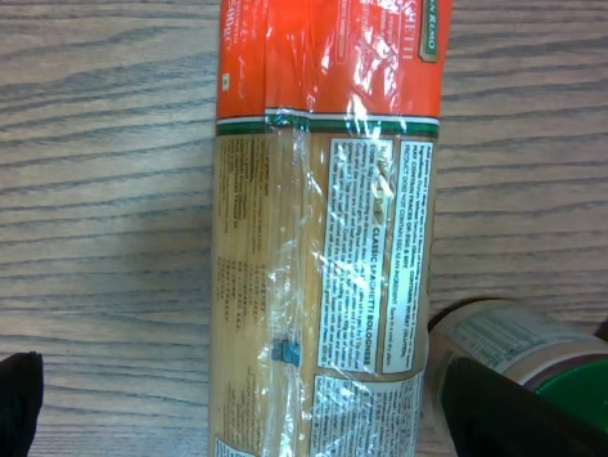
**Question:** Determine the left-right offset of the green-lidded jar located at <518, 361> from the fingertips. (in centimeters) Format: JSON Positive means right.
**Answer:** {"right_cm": 8.7}

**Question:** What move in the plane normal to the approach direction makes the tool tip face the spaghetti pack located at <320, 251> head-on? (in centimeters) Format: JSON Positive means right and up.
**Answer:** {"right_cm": 2.4, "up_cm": 0.7}

